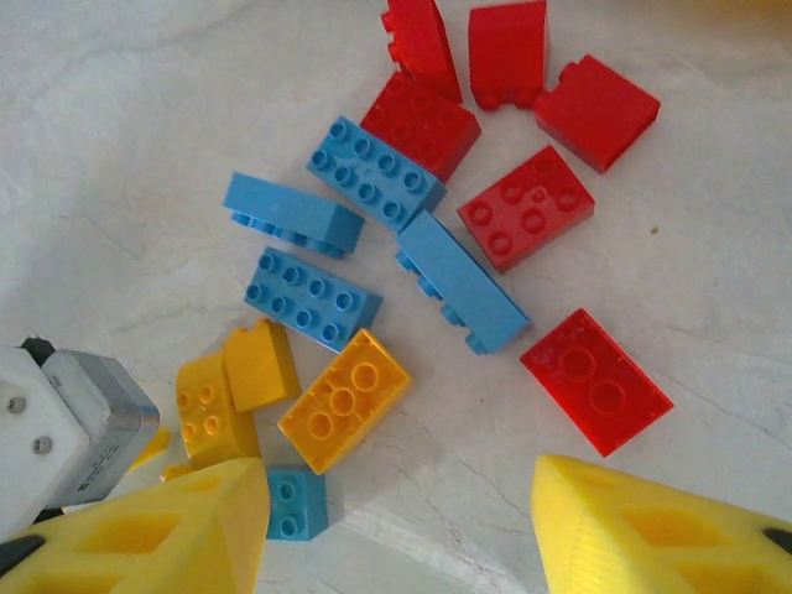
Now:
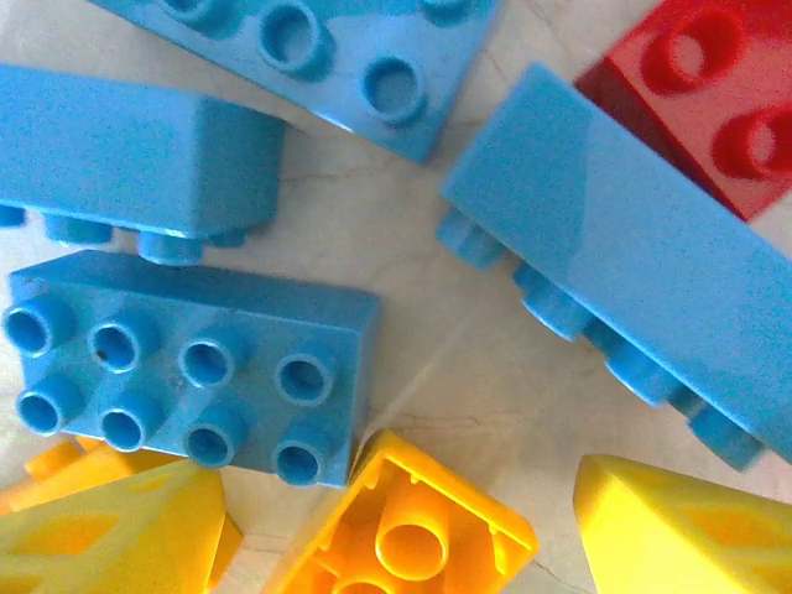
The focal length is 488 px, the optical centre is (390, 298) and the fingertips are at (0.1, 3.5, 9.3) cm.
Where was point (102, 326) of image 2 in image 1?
[289, 266]
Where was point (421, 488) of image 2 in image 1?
[373, 348]
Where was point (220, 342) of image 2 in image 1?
[323, 281]
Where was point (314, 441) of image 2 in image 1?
[338, 325]
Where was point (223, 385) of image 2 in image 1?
[317, 297]
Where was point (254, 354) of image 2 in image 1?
[331, 289]
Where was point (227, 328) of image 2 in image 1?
[326, 279]
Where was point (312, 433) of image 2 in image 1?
[339, 322]
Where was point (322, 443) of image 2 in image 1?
[341, 327]
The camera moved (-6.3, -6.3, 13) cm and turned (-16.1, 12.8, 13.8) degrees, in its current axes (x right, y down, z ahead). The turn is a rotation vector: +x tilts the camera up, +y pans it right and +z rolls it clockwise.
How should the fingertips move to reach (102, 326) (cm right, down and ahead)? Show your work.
Match in image 1: (289, 266)
Lens distortion: small
Corrected for the turn = (289, 266) rotated by (16.1, -12.8, -13.8) degrees = (135, 158)
Parallax in y = 158 − 326 = -168 px
Pixels from centre = 158 − 298 = -140 px
Depth = (focal length × move down − pixels from centre × move ahead) / parallax = (488 × (-6.3) − (-140) × 13) / (-168) = (-3074.4 − (-1820)) / (-168) = -1254.4 / (-168) = 7.5 cm
Right of the camera = (x − centre x) × depth / focal length = (102 − 390) × 7.5 / 488 = -4.4 cm
Down from the camera = (y − centre y) × depth / focal length = (326 − 298) × 7.5 / 488 = 0.4 cm
Offset = (right, down, depth) − fingertips = (-4.4, 0.4, 7.5) − (0.1, 3.5, 9.3) = (-4.5, -3.1, -1.8) cm
Between the fingers? no
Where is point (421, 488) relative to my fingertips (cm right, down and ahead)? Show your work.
Match in image 1: (373, 348)
Lens distortion: small
Corrected for the turn = (373, 348) rotated by (16.1, -12.8, -13.8) degrees = (257, 226)
Parallax in y = 226 − 488 = -262 px
Pixels from centre = 226 − 298 = -72 px
Depth = (focal length × move down − pixels from centre × move ahead) / parallax = (488 × (-6.3) − (-72) × 13) / (-262) = (-3074.4 − (-936)) / (-262) = -2138.4 / (-262) = 8.2 cm
Right of the camera = (x − centre x) × depth / focal length = (421 − 390) × 8.2 / 488 = 0.5 cm
Down from the camera = (y − centre y) × depth / focal length = (488 − 298) × 8.2 / 488 = 3.2 cm
Offset = (right, down, depth) − fingertips = (0.5, 3.2, 8.2) − (0.1, 3.5, 9.3) = (0.4, -0.3, -1.1) cm
Between the fingers? yes
